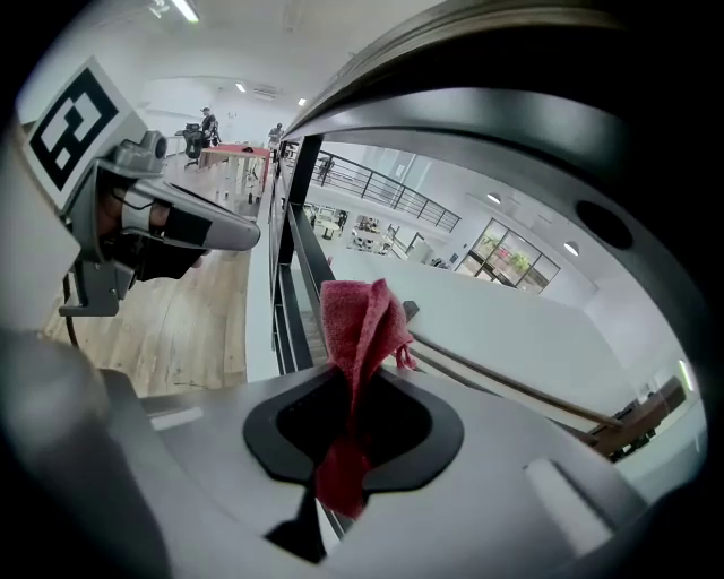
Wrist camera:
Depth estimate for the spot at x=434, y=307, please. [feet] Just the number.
4.8
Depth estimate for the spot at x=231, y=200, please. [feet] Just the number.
4.2
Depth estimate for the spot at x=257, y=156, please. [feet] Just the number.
3.5
